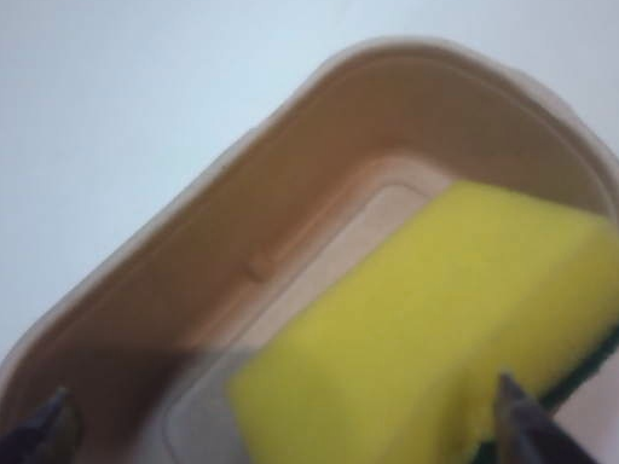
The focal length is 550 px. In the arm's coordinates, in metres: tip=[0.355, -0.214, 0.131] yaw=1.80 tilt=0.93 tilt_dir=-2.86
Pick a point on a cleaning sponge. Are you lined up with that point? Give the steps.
Cleaning sponge: at (497, 280)
Going straight down, the gripper lands at: (309, 414)
Error right in the picture ≈ 0.047 m
Error up in the picture ≈ 0.031 m
Picture right, in the arm's axes = (cos(yaw), sin(yaw)) = (cos(1.80), sin(1.80)) = (-0.227, 0.974)
Picture up, in the arm's axes = (-sin(yaw), cos(yaw)) = (-0.974, -0.227)
Move = error right · picture right + error up · picture up = 0.047 · (-0.227, 0.974) + 0.031 · (-0.974, -0.227) = (-0.041, 0.039) m
Target = tip + move = (0.355, -0.214) + (-0.041, 0.039) = (0.314, -0.175) m
Distance to move = √((-0.041)² + 0.039²) = 0.057 m
Lined up (within 0.02 m)? 0.057 ≥ 0.02, so no
